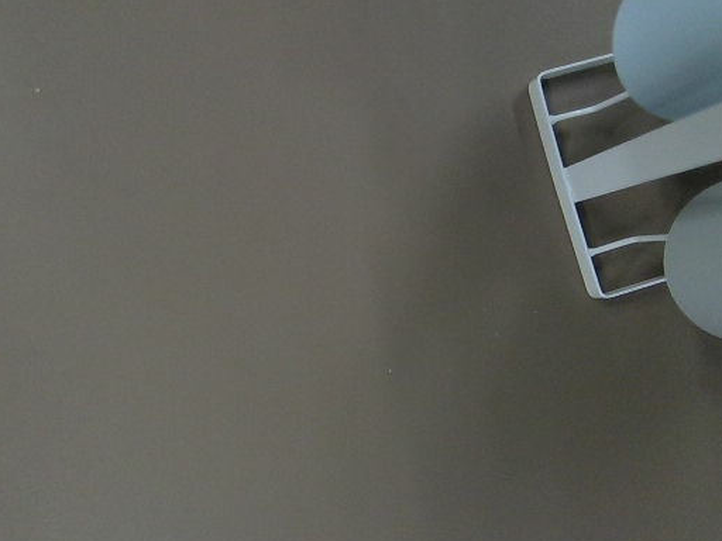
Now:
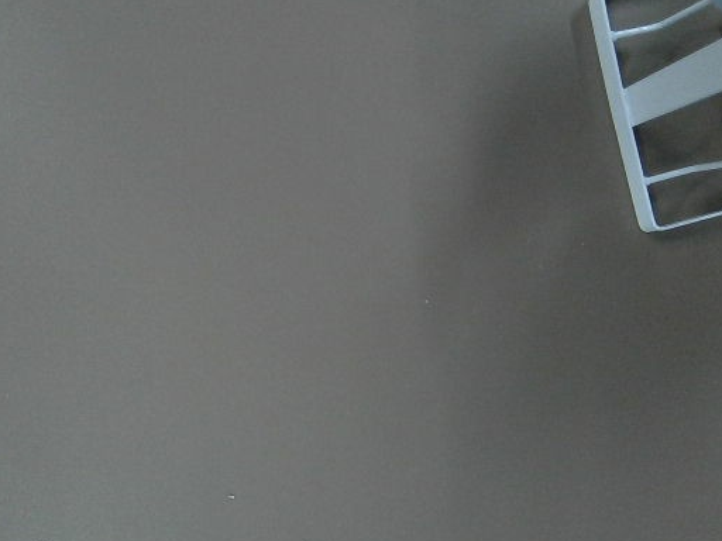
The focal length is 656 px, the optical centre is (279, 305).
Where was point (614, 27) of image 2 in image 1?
[551, 111]
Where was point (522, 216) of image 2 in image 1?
[476, 288]
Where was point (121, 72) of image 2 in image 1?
[96, 168]
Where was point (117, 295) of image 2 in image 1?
[98, 375]
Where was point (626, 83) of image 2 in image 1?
[567, 163]
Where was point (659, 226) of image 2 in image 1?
[604, 293]
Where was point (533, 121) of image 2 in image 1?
[482, 200]
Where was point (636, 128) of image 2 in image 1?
[579, 204]
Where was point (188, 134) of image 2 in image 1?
[160, 223]
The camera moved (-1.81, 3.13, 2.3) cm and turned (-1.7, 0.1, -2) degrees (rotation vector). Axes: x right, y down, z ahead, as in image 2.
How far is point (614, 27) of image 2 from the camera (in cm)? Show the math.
Same point in image 1: (551, 111)
Lens distortion: small
With the camera's turn undone = (551, 111) rotated by (1.7, -0.1, 2) degrees = (559, 100)
Shift in y = 100 - 27 = 73 px
Pixels from centre = 100 - 305 = -205 px
Depth = (focal length * move down - pixels from centre * move ahead) / shift = (656 * 3.13 - (-205) * 2.3) / 73 = (2053.28 - (-471.5)) / 73 = 2524.78 / 73 = 34.6 cm
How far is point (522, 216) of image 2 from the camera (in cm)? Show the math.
Same point in image 1: (476, 288)
Lens distortion: small
With the camera's turn undone = (476, 288) rotated by (1.7, -0.1, 2) degrees = (476, 275)
Shift in y = 275 - 216 = 59 px
Pixels from centre = 275 - 305 = -30 px
Depth = (focal length * move down - pixels from centre * move ahead) / shift = (656 * 3.13 - (-30) * 2.3) / 59 = (2053.28 - (-69)) / 59 = 2122.28 / 59 = 36.0 cm
